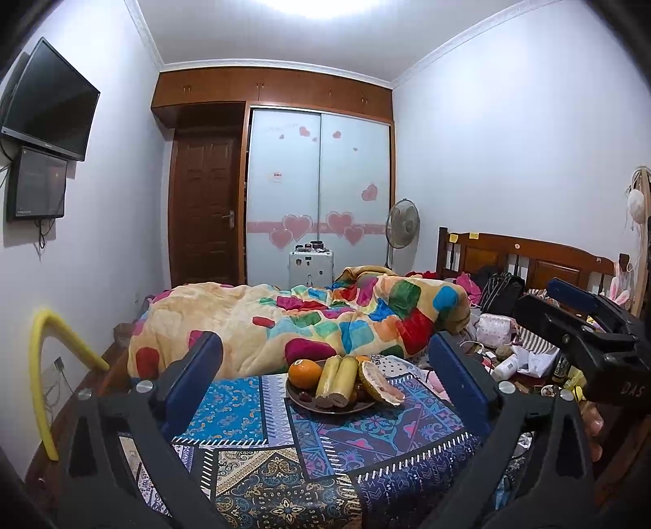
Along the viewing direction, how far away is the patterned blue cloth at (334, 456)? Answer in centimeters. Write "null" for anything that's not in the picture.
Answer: 28.1 cm
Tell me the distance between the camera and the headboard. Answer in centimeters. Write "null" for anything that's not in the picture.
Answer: 108.9 cm
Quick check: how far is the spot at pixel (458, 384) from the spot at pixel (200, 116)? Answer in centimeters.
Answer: 294.4 cm
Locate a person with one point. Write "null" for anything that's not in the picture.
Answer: null
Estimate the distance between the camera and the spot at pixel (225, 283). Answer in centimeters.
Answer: 273.8 cm
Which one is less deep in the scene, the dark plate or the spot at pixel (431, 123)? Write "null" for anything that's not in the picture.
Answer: The dark plate
